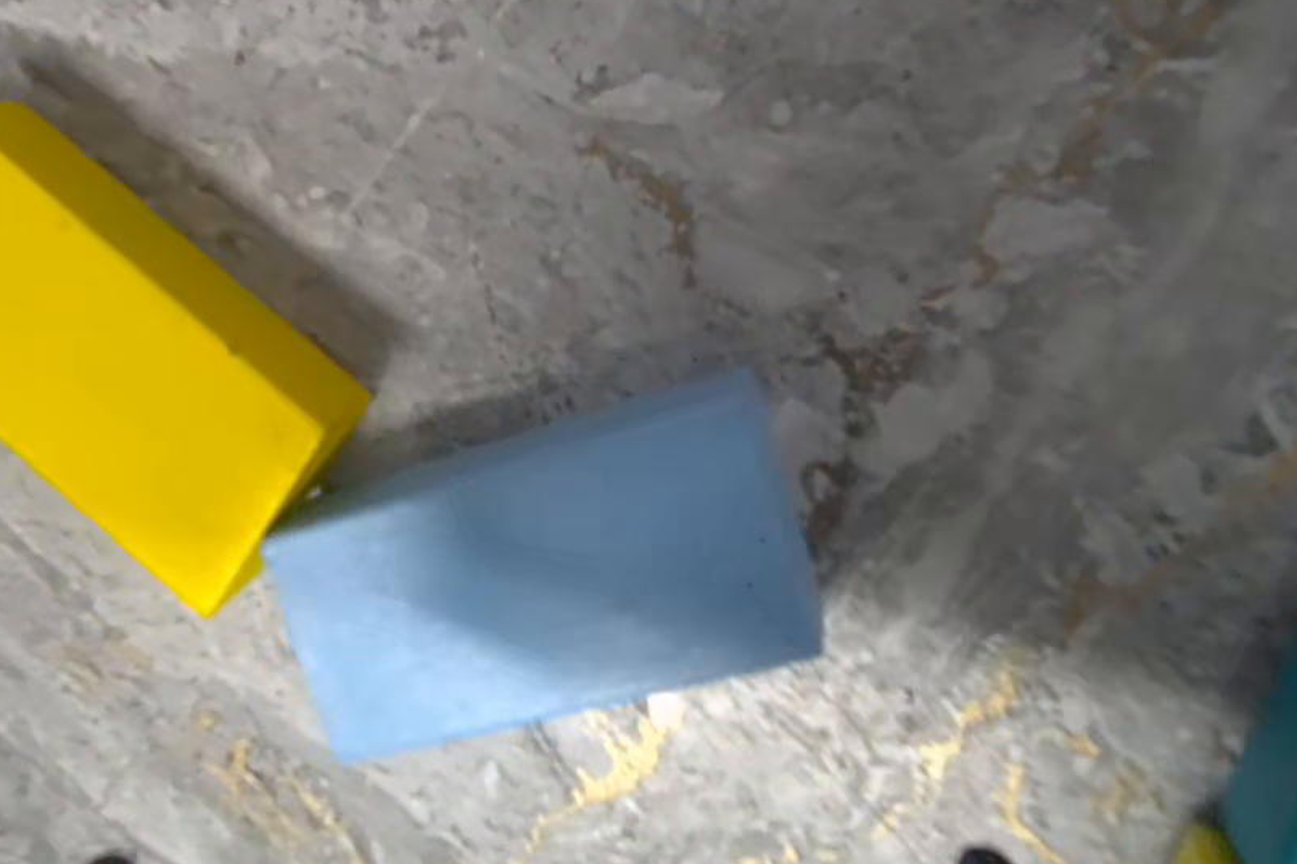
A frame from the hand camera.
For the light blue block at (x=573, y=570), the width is 2.9 centimeters.
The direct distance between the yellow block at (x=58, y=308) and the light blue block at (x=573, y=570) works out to 6.8 centimeters.
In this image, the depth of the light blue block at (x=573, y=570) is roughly 11.7 centimeters.
